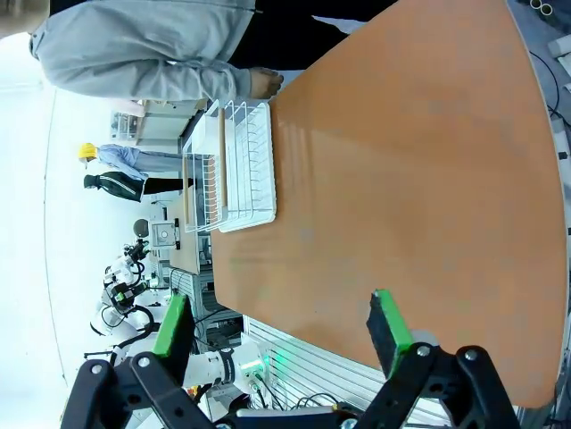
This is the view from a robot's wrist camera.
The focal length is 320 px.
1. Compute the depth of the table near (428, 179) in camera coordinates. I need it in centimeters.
About 41.5 centimeters.
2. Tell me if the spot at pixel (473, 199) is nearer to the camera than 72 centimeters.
Yes.
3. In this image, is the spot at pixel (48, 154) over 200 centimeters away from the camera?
Yes.
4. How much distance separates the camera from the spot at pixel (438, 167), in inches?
It's 15.7 inches away.
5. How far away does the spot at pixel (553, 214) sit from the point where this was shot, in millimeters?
I'd estimate 259 millimeters.
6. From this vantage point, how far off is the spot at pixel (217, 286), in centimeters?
The camera is 126.8 centimeters from the spot at pixel (217, 286).
